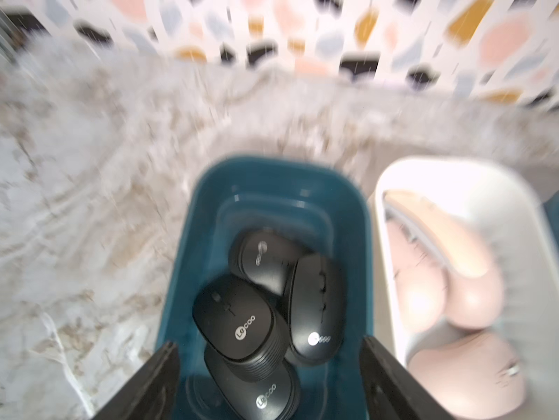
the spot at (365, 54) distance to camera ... 13.5 inches
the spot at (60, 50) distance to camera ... 12.7 inches
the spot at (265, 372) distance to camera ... 7.2 inches
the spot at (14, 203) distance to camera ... 9.6 inches
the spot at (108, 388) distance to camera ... 7.9 inches
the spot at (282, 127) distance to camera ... 12.6 inches
